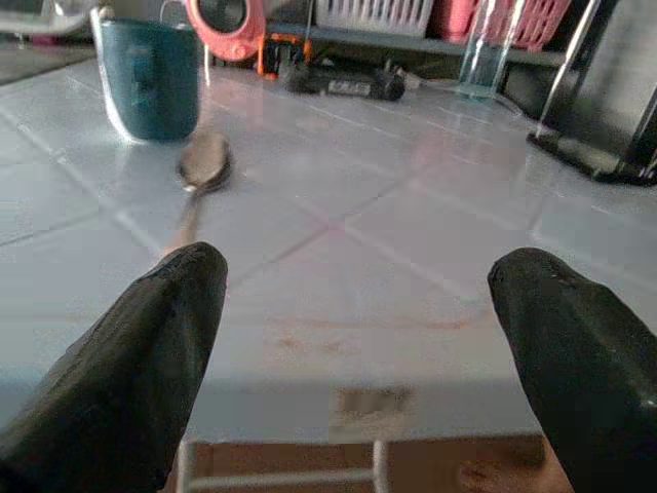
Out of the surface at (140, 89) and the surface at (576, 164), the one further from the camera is the surface at (576, 164).
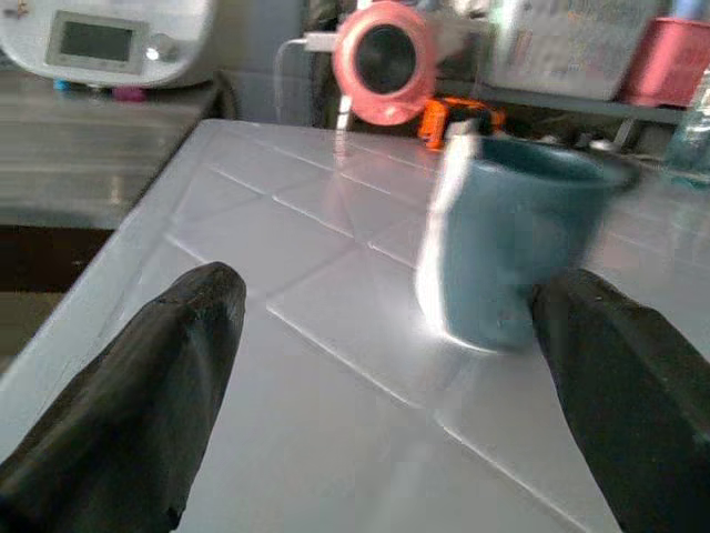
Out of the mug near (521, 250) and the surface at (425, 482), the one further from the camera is the mug near (521, 250).
